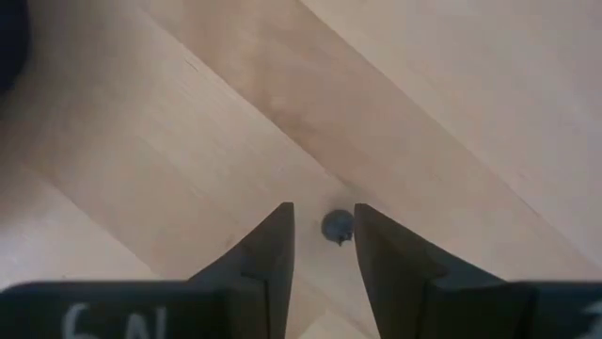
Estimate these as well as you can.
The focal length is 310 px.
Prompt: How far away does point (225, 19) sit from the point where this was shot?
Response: 135 mm

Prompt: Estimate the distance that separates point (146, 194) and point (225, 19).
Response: 89 mm

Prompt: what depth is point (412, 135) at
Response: 136 mm

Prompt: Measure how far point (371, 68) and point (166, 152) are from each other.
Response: 101 mm

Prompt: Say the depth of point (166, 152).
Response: 143 mm

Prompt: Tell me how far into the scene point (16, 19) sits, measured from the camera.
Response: 135 mm

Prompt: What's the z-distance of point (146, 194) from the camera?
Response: 146 mm

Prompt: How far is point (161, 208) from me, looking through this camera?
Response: 146 mm

